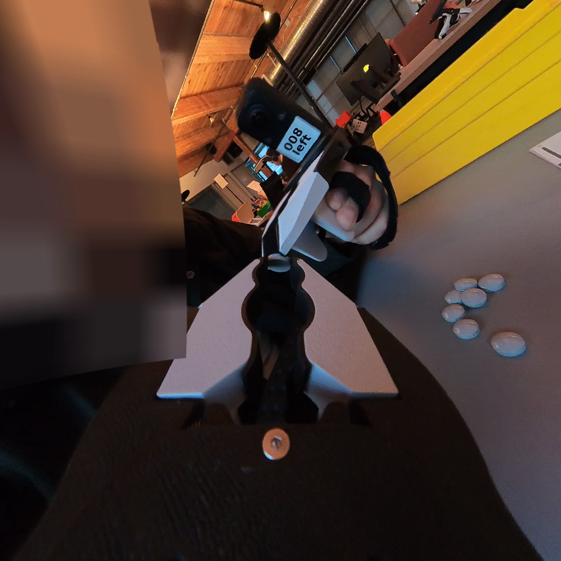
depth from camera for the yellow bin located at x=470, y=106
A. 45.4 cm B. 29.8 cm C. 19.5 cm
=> B.
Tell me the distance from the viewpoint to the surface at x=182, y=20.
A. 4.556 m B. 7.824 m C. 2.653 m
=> C.
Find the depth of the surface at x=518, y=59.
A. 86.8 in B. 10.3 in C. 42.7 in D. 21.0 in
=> B.
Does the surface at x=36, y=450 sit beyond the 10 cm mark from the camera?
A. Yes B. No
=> A.
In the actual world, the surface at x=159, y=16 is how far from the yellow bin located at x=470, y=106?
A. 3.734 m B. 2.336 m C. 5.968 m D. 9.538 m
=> A.
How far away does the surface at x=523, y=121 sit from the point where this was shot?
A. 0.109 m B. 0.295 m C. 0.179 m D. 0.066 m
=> B.
